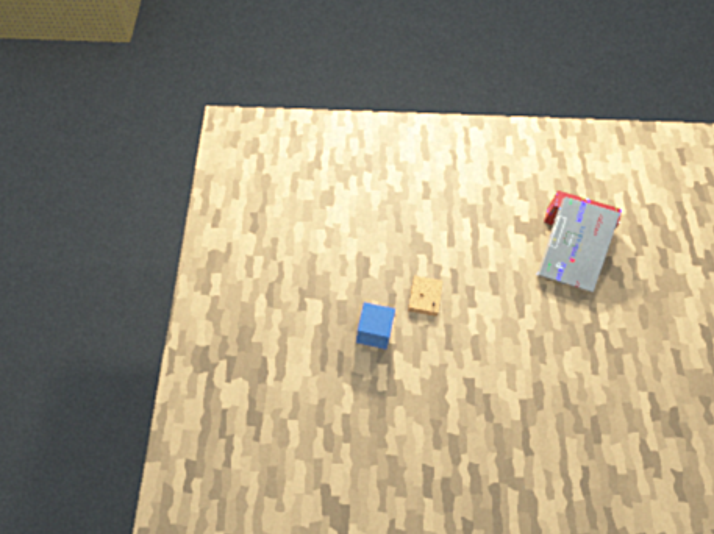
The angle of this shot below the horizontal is 61°.
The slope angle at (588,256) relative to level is 26°.
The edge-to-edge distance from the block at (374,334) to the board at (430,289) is 36 millimetres.
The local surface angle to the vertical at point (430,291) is 89°.
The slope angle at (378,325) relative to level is 1°.
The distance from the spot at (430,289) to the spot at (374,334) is 155 millimetres.
